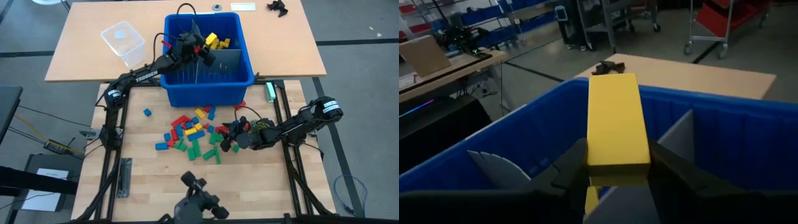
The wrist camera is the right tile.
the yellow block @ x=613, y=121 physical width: 28 millimetres
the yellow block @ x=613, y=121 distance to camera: 102 millimetres
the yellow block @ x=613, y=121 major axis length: 64 millimetres
